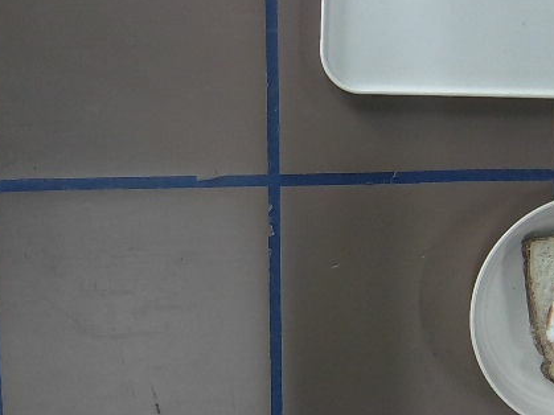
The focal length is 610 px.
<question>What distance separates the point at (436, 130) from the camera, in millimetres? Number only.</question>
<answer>518</answer>
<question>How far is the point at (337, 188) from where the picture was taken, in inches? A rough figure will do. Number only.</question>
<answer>20</answer>
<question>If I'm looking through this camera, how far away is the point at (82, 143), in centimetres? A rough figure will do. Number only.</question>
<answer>51</answer>
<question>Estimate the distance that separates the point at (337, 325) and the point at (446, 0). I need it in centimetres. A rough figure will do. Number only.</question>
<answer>28</answer>
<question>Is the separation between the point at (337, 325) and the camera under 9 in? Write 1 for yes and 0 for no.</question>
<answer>0</answer>
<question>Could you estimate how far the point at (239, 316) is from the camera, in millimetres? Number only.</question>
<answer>518</answer>
